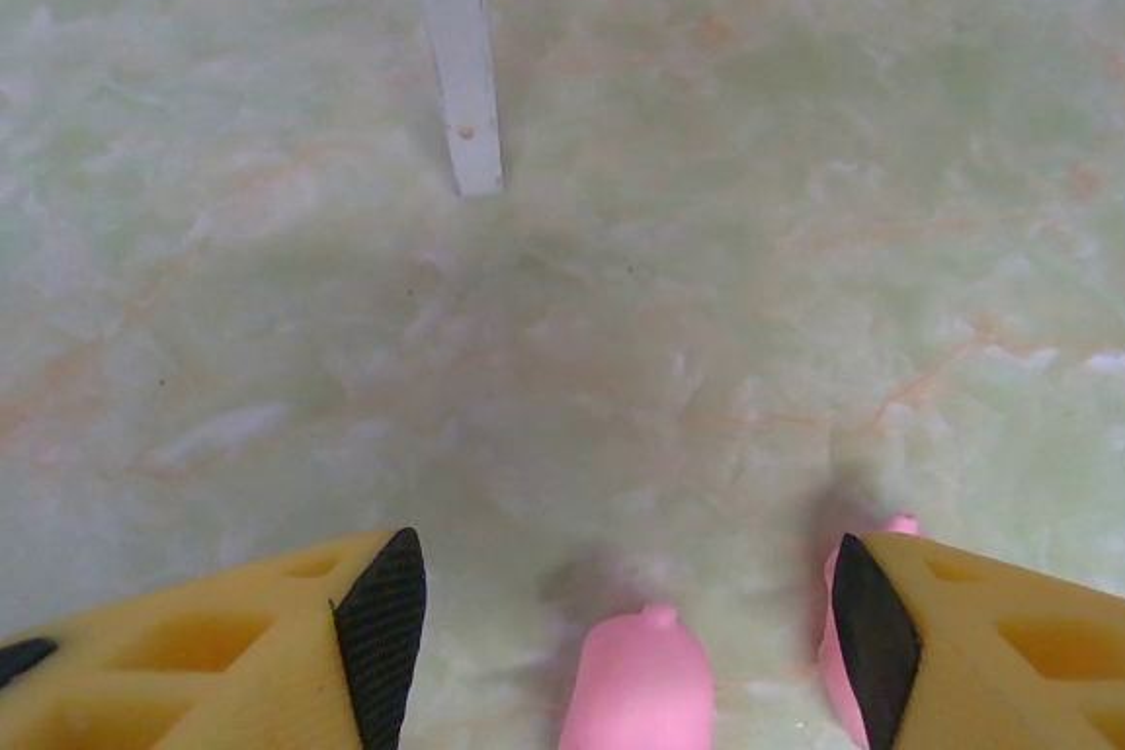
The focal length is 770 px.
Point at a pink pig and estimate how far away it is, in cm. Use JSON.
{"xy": [641, 688], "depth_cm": 14.9}
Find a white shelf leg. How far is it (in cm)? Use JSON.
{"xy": [452, 8], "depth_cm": 13.8}
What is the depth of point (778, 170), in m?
0.223
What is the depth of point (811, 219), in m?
0.219
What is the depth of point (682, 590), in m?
0.180
